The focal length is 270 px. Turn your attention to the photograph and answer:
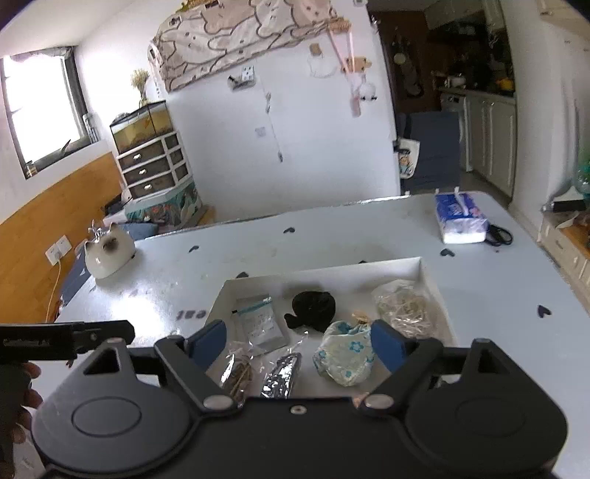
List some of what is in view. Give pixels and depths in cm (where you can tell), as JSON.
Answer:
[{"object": "white cat-shaped ceramic pot", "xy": [109, 252], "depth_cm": 65.9}, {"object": "flat labelled zip bag", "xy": [260, 324], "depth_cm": 40.4}, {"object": "black cable", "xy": [500, 234]}, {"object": "blue tissue pack", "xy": [459, 217], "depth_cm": 43.7}, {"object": "shallow white box", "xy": [430, 280], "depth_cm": 35.1}]

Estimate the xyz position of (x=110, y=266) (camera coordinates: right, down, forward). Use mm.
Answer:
(-561, 33, 668)

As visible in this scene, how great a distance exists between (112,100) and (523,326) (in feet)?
6.747

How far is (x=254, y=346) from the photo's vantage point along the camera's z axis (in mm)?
374

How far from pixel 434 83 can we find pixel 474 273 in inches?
133.90

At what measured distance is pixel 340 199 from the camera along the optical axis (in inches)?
59.69

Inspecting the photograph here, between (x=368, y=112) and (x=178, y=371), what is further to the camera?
(x=368, y=112)

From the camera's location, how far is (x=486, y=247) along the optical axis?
1.419 feet

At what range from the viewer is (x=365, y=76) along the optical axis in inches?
43.14

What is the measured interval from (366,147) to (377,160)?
9.3 cm

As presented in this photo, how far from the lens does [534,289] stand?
0.321 m

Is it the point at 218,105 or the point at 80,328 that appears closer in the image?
the point at 80,328

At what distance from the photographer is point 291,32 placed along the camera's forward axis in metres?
0.980

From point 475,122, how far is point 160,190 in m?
2.647

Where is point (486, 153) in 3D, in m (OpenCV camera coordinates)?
(1.682, -0.929, 1.946)

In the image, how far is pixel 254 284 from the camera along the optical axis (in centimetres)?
44.3

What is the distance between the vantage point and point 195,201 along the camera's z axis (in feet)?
5.016

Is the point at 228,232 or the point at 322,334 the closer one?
the point at 322,334
